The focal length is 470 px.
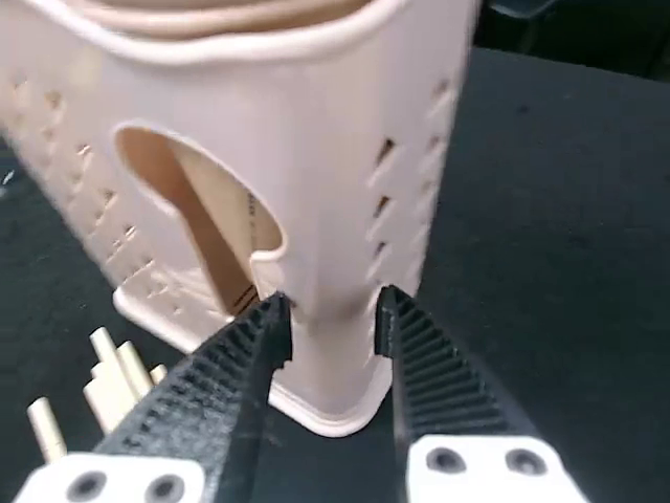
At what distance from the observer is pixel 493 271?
22.8cm

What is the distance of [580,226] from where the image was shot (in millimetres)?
239

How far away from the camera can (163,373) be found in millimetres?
212

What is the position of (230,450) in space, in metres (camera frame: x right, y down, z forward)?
(-0.017, 0.036, 0.083)

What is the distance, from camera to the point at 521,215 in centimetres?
24.7

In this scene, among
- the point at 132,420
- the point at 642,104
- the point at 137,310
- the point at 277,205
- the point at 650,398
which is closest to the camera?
the point at 132,420

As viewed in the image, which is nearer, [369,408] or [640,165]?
[369,408]

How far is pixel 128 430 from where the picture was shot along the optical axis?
8.4 cm

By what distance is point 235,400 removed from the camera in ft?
0.301

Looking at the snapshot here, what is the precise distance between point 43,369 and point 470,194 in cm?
22.8

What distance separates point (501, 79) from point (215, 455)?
0.312m

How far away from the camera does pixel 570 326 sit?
20.7 centimetres

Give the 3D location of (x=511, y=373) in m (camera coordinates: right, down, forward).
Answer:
(0.075, 0.053, 0.197)

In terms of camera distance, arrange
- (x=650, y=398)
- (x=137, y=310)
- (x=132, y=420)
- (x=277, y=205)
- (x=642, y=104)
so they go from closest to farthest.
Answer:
(x=132, y=420)
(x=277, y=205)
(x=650, y=398)
(x=137, y=310)
(x=642, y=104)

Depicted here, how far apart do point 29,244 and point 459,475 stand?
10.60 inches

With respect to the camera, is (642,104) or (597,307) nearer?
(597,307)

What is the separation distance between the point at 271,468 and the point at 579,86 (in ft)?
0.952

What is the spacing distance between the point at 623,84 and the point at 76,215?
1.061ft

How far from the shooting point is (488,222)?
0.246m

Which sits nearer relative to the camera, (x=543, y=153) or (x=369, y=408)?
(x=369, y=408)

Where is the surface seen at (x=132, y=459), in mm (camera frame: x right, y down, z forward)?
(-31, 34, 76)

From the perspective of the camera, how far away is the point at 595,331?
0.670 feet

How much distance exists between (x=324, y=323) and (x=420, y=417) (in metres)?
0.058
